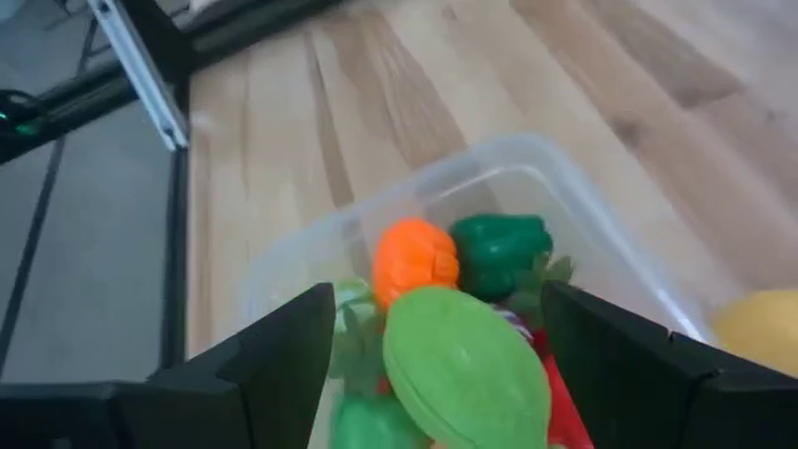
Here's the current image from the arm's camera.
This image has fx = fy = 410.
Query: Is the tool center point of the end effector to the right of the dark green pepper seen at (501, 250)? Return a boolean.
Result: false
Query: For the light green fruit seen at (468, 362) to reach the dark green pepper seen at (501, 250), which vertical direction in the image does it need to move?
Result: up
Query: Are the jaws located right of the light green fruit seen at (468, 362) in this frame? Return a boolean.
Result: false
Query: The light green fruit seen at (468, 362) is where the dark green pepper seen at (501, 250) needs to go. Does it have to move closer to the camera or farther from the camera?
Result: closer
